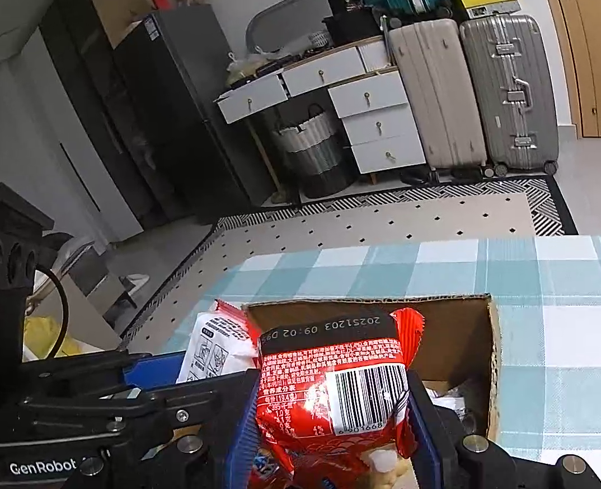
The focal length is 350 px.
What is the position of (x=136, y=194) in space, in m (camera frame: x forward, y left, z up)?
(2.998, 1.551, 0.512)

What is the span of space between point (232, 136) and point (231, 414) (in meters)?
2.339

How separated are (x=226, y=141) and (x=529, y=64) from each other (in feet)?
6.021

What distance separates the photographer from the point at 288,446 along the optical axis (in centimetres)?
10.1

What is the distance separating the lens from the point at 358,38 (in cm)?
152.9

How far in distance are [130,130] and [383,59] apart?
2.095m

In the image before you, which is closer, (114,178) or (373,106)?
(373,106)

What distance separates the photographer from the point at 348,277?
0.480 metres

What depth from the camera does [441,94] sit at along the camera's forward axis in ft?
4.837

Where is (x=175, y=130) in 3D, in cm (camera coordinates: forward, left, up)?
(227.9, 89.6, 83.5)

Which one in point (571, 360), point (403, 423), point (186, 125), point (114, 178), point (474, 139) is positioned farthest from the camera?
point (114, 178)

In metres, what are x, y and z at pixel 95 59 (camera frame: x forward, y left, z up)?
(2.230, 1.747, 1.632)

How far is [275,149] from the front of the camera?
2.301 meters

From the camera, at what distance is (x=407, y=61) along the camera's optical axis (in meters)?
1.450

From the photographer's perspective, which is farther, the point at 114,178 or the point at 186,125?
the point at 114,178

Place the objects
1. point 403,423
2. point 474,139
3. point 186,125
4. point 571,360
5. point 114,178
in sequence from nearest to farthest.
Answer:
point 403,423 < point 571,360 < point 474,139 < point 186,125 < point 114,178

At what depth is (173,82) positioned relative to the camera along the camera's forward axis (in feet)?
6.590

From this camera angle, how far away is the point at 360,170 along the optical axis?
196.5 centimetres

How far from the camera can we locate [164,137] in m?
2.389

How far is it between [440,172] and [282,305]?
5.715ft

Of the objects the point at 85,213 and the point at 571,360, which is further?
the point at 85,213

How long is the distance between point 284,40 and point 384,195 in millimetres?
1229

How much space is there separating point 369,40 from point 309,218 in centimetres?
105.2
